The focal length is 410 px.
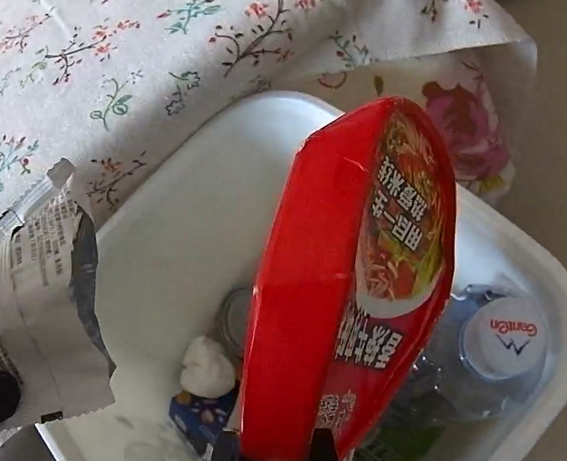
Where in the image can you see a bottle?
(491, 356)

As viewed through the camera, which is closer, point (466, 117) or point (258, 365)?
point (258, 365)

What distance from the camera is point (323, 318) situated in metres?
0.088

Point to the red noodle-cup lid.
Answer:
(359,290)

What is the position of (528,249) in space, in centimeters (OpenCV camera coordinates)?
(11.2, 0.5, 18.9)

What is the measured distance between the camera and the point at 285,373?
90 millimetres

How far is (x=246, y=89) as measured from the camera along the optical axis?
25.2 centimetres

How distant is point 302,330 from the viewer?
0.290 ft

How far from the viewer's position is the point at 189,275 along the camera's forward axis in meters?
0.286

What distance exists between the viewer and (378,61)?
0.266 meters

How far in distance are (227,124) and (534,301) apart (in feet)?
0.586

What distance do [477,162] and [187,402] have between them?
0.875 ft

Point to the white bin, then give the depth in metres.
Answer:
[548, 290], 0.178 metres

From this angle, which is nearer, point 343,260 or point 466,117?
point 343,260

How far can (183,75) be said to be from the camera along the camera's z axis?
23.3 cm

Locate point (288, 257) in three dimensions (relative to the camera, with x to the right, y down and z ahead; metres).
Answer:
(0.001, 0.005, 0.090)

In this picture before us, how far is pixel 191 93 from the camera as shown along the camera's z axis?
0.237m

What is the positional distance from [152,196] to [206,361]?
13.7 cm

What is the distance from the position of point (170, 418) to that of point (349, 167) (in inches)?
10.56
